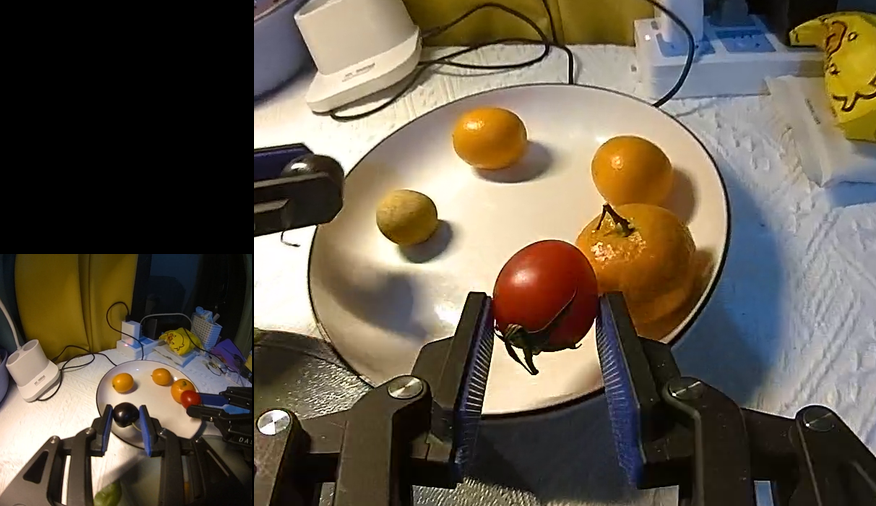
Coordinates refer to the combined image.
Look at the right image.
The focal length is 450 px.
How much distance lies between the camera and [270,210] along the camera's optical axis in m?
0.12

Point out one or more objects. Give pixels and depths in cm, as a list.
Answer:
- tomato (546, 297): 11.4 cm
- power strip (709, 62): 23.7 cm
- plate (376, 293): 18.2 cm
- small olive fruit (407, 218): 18.5 cm
- dark bowl (261, 388): 16.0 cm

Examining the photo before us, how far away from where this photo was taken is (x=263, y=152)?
0.15 metres

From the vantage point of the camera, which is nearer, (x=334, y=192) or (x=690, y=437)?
(x=690, y=437)

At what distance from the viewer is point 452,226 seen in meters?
0.20

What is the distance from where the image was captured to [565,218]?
200 mm

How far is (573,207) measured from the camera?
0.20 metres

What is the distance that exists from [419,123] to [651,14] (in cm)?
18.1

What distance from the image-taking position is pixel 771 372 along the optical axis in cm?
14.8

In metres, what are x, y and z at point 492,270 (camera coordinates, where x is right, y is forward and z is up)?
(-0.031, 0.187, -0.008)

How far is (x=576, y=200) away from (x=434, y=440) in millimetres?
148

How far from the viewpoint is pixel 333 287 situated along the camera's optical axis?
0.17 meters

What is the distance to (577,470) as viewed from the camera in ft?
0.45

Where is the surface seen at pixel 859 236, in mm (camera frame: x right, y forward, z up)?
(137, 175, 2)

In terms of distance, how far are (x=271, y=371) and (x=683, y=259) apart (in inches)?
7.04

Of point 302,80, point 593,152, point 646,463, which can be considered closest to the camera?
point 646,463

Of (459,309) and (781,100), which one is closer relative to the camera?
(459,309)

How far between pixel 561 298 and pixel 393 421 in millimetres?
55
